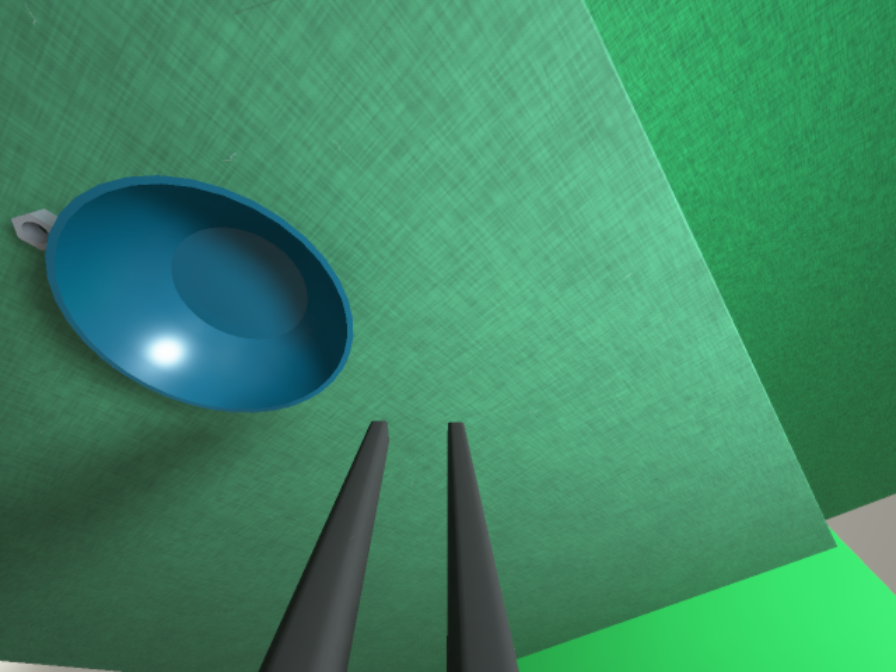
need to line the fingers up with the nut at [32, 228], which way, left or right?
Left
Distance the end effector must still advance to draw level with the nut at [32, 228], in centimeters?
6.7 cm
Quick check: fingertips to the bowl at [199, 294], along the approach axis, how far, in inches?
3.0 in
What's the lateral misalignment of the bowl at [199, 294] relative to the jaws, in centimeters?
12.7 cm to the left
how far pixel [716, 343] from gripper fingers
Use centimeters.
24.6 cm
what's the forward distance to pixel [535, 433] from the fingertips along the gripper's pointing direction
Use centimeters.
11.5 cm
